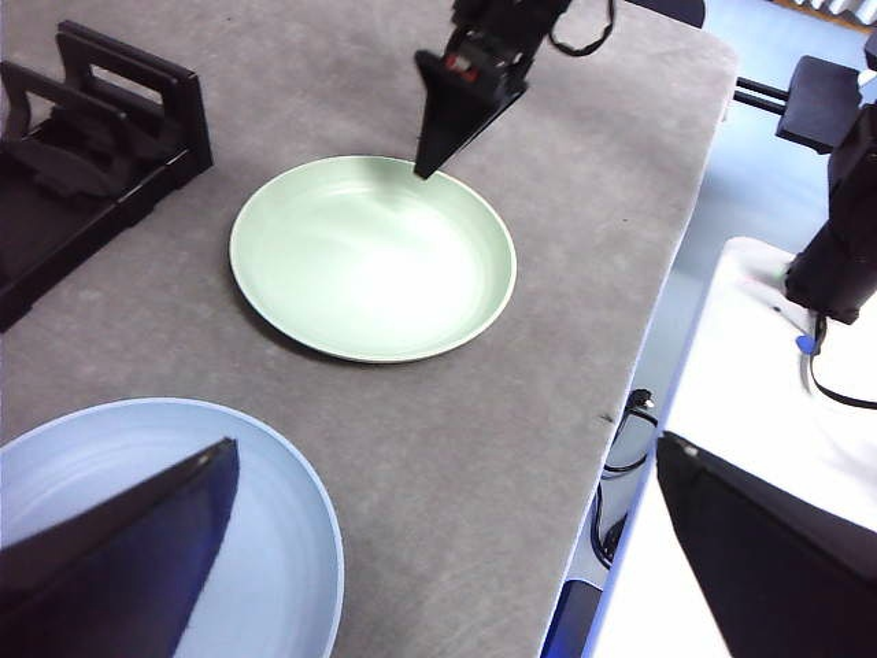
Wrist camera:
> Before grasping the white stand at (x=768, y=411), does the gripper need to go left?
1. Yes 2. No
2. No
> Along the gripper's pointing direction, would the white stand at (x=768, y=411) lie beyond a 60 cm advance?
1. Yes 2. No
2. No
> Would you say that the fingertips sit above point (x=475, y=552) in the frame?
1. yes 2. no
1. yes
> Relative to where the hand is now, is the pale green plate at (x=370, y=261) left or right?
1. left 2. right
1. left
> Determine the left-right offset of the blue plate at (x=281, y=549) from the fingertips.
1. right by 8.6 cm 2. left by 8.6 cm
2. left by 8.6 cm
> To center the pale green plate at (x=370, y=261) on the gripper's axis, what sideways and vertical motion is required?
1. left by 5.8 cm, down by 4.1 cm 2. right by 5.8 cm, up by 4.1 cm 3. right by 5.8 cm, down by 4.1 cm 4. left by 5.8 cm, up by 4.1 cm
1. left by 5.8 cm, down by 4.1 cm
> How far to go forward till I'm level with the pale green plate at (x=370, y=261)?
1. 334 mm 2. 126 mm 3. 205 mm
1. 334 mm
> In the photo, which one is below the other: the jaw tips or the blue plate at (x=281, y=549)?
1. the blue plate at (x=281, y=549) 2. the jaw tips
1. the blue plate at (x=281, y=549)
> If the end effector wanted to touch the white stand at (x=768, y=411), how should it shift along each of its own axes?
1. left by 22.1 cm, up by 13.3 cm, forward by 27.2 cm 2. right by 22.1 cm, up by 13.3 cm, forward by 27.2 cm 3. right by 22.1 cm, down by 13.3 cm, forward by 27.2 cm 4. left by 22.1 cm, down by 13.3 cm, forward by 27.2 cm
3. right by 22.1 cm, down by 13.3 cm, forward by 27.2 cm
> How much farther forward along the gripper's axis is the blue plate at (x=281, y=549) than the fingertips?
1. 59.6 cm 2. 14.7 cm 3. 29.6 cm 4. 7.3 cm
2. 14.7 cm
